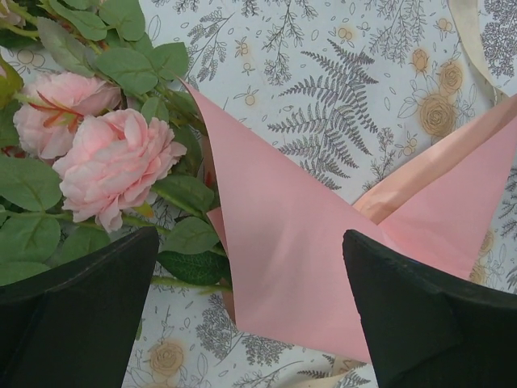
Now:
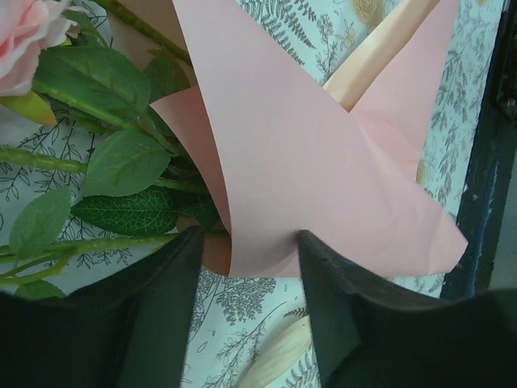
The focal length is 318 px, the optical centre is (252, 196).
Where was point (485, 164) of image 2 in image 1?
out of view
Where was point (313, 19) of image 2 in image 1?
[374, 131]
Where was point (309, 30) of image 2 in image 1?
[369, 140]
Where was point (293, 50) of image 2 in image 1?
[349, 156]
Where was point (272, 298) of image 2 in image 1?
[290, 354]
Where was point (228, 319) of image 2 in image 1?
[248, 359]
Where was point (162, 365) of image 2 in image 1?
on the gripper
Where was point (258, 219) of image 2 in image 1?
[263, 296]
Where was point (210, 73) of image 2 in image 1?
[242, 202]
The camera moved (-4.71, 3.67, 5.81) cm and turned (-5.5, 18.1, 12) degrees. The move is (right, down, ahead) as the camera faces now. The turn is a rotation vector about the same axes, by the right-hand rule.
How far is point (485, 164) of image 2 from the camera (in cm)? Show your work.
Match in image 1: out of view, so can't triangulate
Depth by eye ≈ 42.0 cm
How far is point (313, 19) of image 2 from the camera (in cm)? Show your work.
Match in image 1: (374, 131)
Lens distortion: small
With the camera's turn undone = (374, 131) rotated by (5.5, -18.1, -12) degrees = (252, 90)
Disparity in y = 90 − 19 = 71 px
Pixels from centre = 90 − 196 = -106 px
Depth = (focal length × move down − pixels from centre × move ahead) ÷ disparity = (318 × 3.67 − (-106) × 5.81) ÷ 71 = (1167.06 − (-615.86)) ÷ 71 = 1782.92 ÷ 71 = 25.1 cm
